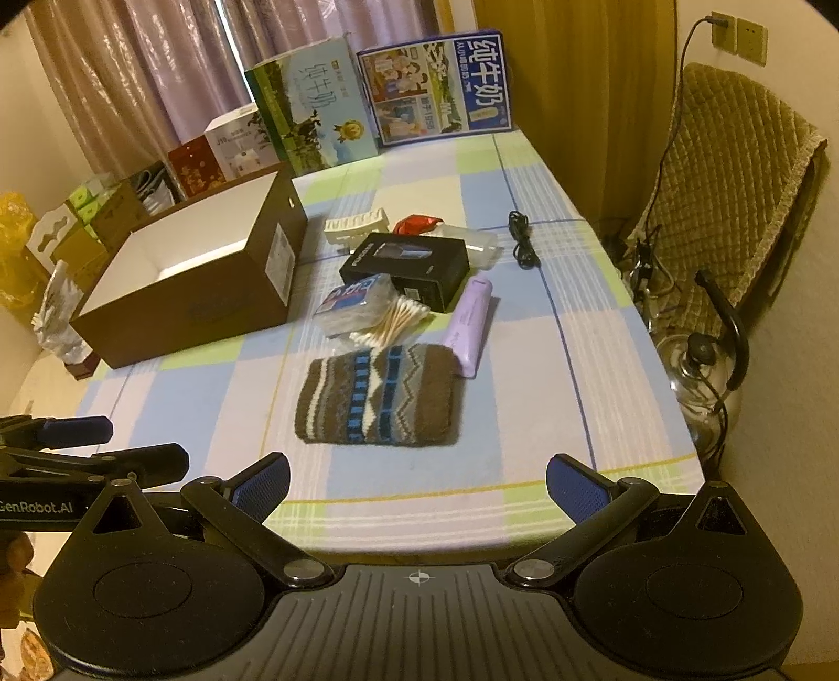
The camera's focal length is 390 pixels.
**Question:** I'd like to know the width of the purple tube. Answer in a sentence.
**Answer:** A gripper closing on the purple tube needs an opening of about 34 millimetres.

**Question:** If I'm looking through this camera, how far away is the purple tube? Answer in a sentence.
**Answer:** The depth at the purple tube is 375 millimetres.

